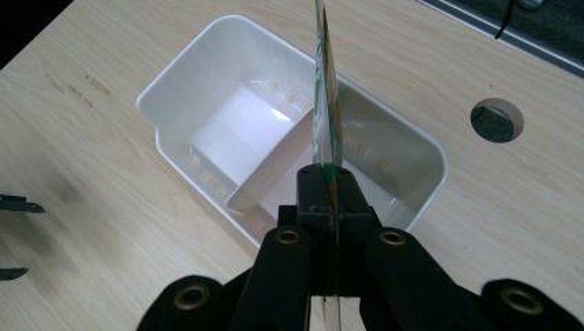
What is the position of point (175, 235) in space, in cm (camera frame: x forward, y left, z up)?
(31.3, 12.1, -7.3)

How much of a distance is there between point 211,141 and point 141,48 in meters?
0.171

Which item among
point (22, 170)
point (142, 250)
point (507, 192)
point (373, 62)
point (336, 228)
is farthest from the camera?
point (22, 170)

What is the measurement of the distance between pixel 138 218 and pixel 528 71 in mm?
440

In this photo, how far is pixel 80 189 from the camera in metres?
0.343

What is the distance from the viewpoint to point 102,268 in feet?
1.033

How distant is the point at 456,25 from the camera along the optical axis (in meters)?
0.333

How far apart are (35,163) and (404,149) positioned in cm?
42.1

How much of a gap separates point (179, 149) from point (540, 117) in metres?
0.365

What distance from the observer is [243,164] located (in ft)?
1.051

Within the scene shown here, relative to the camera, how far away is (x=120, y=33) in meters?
0.397

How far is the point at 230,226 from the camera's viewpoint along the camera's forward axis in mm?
307

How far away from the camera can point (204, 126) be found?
0.333m

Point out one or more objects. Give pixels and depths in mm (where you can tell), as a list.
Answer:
- tray (165, 120): 287 mm
- packet (325, 88)

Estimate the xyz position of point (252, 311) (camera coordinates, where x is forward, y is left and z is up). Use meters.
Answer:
(0.051, 0.007, -0.025)

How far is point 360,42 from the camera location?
0.345 metres

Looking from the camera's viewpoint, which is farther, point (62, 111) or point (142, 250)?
point (62, 111)

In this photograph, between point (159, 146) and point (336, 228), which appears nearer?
point (336, 228)
